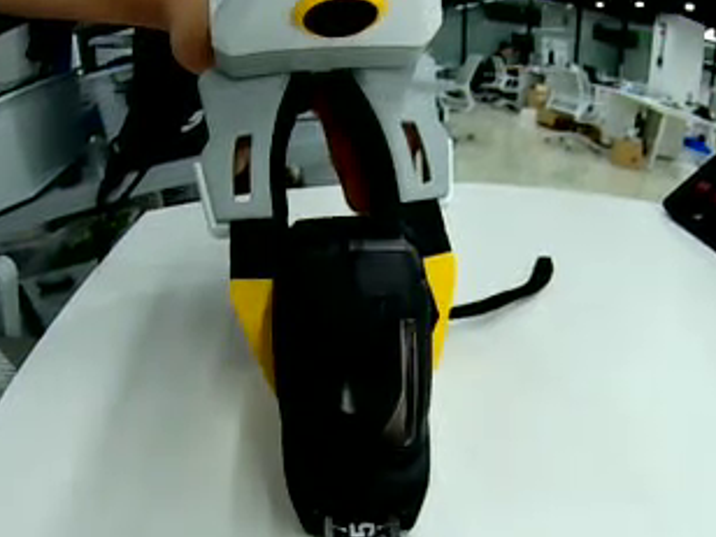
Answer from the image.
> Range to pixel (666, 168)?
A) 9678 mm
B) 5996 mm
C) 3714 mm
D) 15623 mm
C
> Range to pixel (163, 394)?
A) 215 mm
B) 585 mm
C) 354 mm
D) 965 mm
A
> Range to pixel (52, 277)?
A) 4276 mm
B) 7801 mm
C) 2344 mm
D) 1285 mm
D
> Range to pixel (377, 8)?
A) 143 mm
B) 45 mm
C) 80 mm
A
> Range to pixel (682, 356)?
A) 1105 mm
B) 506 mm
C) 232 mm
C
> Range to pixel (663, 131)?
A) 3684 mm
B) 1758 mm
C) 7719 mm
A
